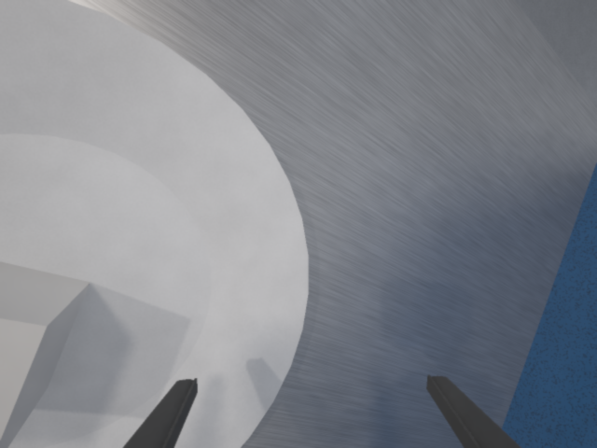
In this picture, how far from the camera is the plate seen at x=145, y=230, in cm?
15.7 centimetres

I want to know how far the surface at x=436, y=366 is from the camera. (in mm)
258 millimetres

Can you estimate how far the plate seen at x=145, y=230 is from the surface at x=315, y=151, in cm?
11.3 centimetres

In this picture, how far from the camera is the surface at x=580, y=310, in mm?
368 millimetres

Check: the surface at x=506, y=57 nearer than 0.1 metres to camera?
no

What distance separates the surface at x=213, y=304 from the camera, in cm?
17.3 centimetres

